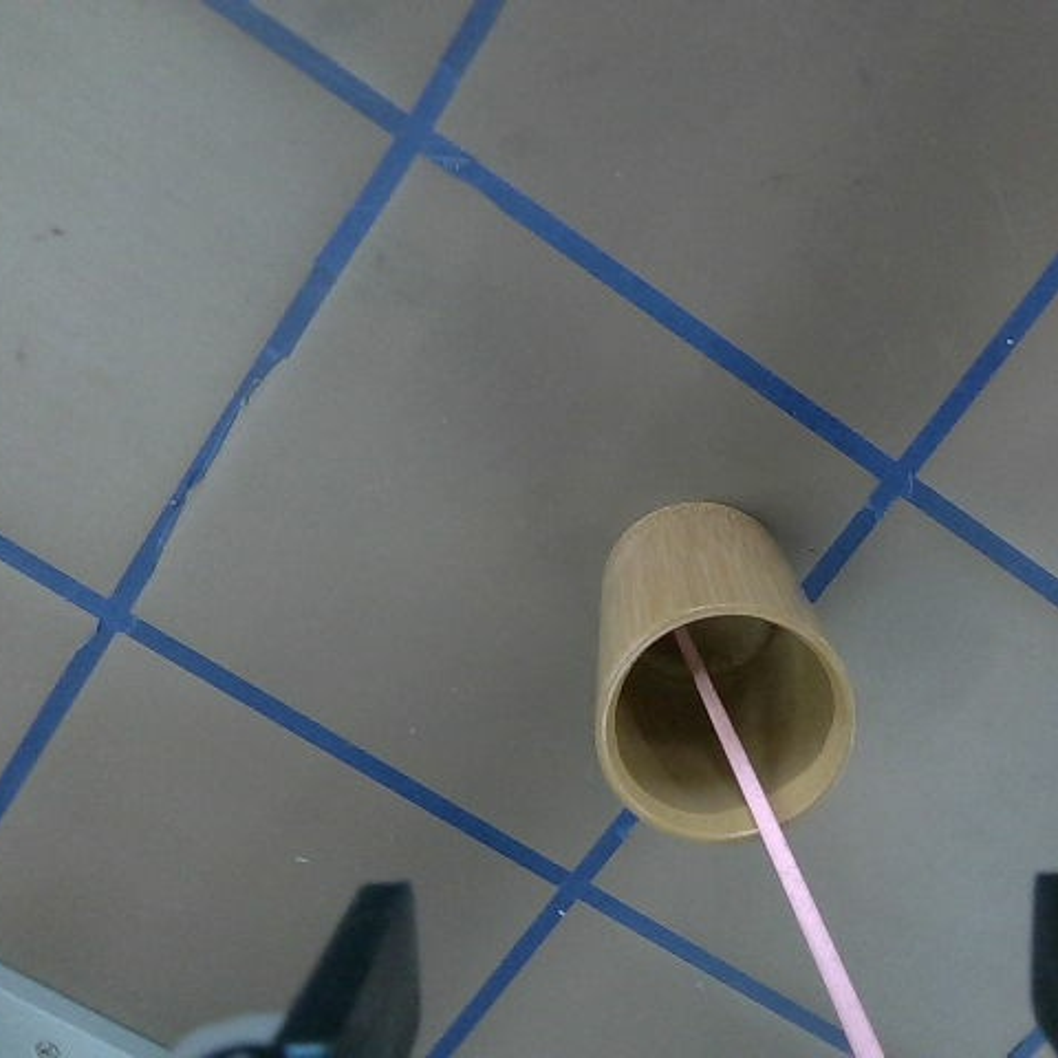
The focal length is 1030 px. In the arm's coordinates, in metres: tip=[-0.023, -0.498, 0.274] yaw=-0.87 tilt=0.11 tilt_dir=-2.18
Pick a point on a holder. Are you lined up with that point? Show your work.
Holder: at (682, 563)
Spot straight below the gripper: (665, 605)
Error right in the image ≈ 0.007 m
Error up in the image ≈ 0.004 m
Image right, in the arm's axes = (cos(yaw), sin(yaw)) = (cos(-0.87), sin(-0.87)) = (0.645, -0.764)
Image up, in the arm's axes = (-sin(yaw), cos(yaw)) = (0.764, 0.645)
Move = error right × image right + error up × image up = 0.007 × (0.645, -0.764) + 0.004 × (0.764, 0.645) = (0.008, -0.003) m
Target = tip + move = (-0.023, -0.498) + (0.008, -0.003) = (-0.015, -0.501) m
Distance to move = √(0.008² + (-0.003)²) = 0.009 m
Lined up (within 0.02 m)? 0.009 < 0.02, so yes
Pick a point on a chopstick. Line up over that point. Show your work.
Chopstick: at (799, 895)
Spot straight below the gripper: (665, 605)
Error right in the image ≈ 0.035 m
Error up in the image ≈ -0.078 m
Image right, in the arm's axes = (cos(yaw), sin(yaw)) = (cos(-0.87), sin(-0.87)) = (0.645, -0.764)
Image up, in the arm's axes = (-sin(yaw), cos(yaw)) = (0.764, 0.645)
Move = error right × image right + error up × image up = 0.035 × (0.645, -0.764) + (-0.078) × (0.764, 0.645) = (-0.037, -0.077) m
Target = tip + move = (-0.023, -0.498) + (-0.037, -0.077) = (-0.060, -0.575) m
Distance to move = √((-0.037)² + (-0.077)²) = 0.085 m
Lined up to begin with (within 0.02 m)? 0.085 ≥ 0.02, so no
